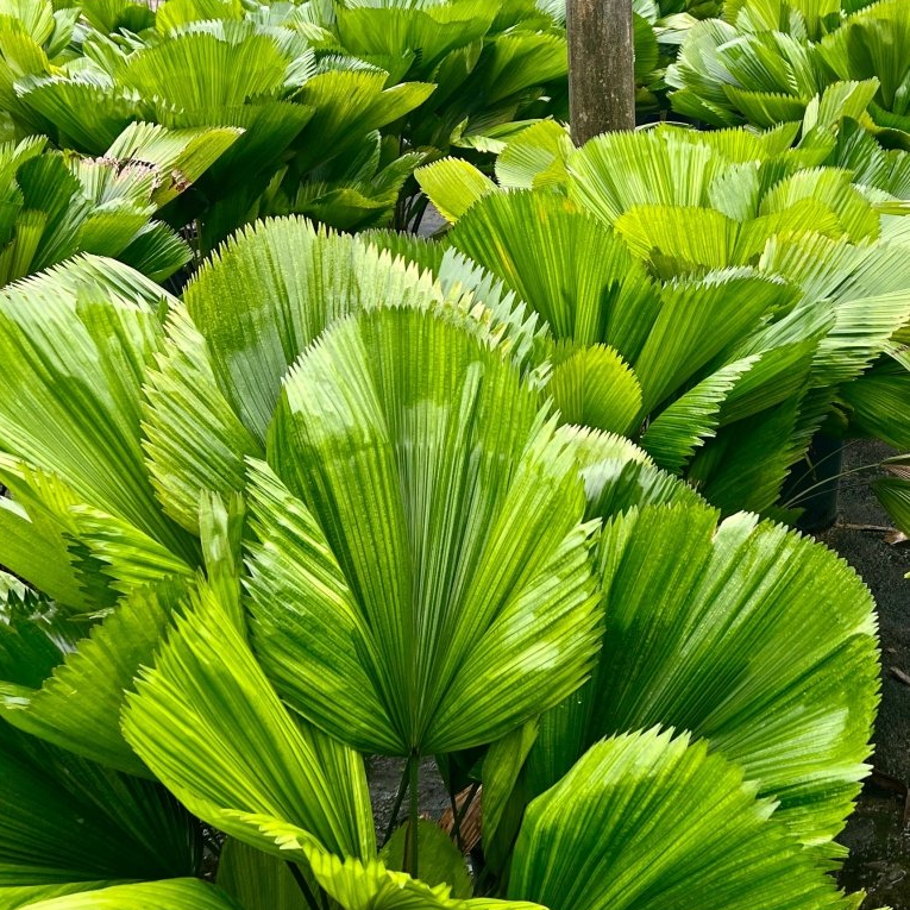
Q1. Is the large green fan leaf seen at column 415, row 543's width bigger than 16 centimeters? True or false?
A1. true

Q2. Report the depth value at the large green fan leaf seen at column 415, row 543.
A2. The camera depth at the large green fan leaf seen at column 415, row 543 is 141 centimeters.

